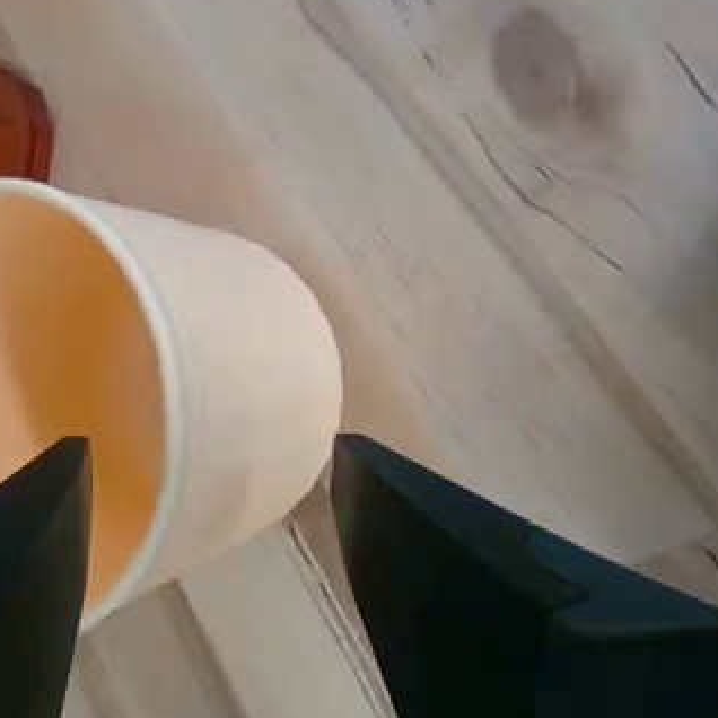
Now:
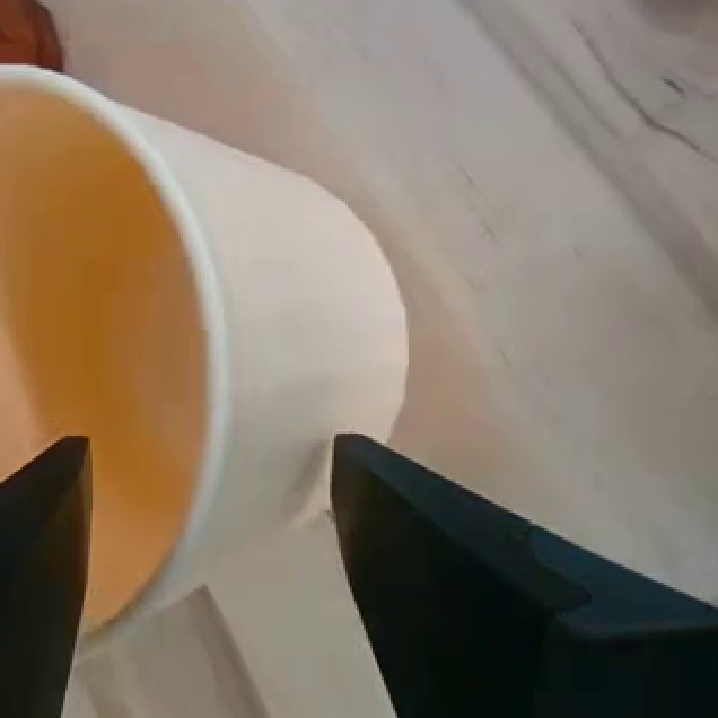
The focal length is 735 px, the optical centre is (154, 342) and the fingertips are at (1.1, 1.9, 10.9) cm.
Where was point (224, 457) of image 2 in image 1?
[180, 475]
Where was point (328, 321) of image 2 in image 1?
[267, 362]
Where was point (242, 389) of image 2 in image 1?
[194, 419]
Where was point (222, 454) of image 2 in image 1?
[179, 473]
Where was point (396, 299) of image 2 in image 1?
[330, 340]
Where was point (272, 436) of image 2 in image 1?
[222, 457]
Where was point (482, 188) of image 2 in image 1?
[399, 251]
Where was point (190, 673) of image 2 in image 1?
[165, 658]
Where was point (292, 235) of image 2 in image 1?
[238, 297]
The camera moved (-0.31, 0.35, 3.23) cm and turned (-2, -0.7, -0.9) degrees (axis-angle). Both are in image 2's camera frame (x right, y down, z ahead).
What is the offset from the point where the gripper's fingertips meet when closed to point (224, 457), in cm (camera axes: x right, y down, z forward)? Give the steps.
Match in image 1: (180, 475)
Lens distortion: small
With the camera's turn undone = (180, 475) rotated by (2, 0.7, 0.9) degrees = (187, 449)
Parallax in x = 187 - 224 = -37 px
Pixels from centre = 187 - 154 = 33 px
Depth = (focal length * move right - pixels from centre * move ahead) / parallax = (735 * (-0.31) - 33 * 3.23) / (-37) = (-227.85 - 106.59) / (-37) = -334.44 / (-37) = 9.0 cm
Right of the camera = (x - centre x) * depth / focal length = (224 - 154) * 9.0 / 735 = 0.9 cm
Down from the camera = (y - centre y) * depth / focal length = (457 - 342) * 9.0 / 735 = 1.4 cm
Offset = (right, down, depth) - fingertips = (0.9, 1.4, 9.0) - (1.1, 1.9, 10.9) = (-0.2, -0.5, -1.9) cm
If I closed now, would that point be between the fingertips? maybe
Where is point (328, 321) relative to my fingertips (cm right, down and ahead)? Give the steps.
Match in image 1: (267, 362)
Lens distortion: small
With the camera's turn undone = (267, 362) rotated by (2, 0.7, 0.9) degrees = (276, 338)
Parallax in x = 276 - 328 = -52 px
Pixels from centre = 276 - 154 = 122 px
Depth = (focal length * move right - pixels from centre * move ahead) / parallax = (735 * (-0.31) - 122 * 3.23) / (-52) = (-227.85 - 394.06) / (-52) = -621.91 / (-52) = 12.0 cm
Right of the camera = (x - centre x) * depth / focal length = (328 - 154) * 12.0 / 735 = 2.8 cm
Down from the camera = (y - centre y) * depth / focal length = (321 - 342) * 12.0 / 735 = -0.3 cm
Offset = (right, down, depth) - fingertips = (2.8, -0.3, 12.0) - (1.1, 1.9, 10.9) = (1.7, -2.2, 1.1) cm
If I closed now, would that point be between the fingertips? no
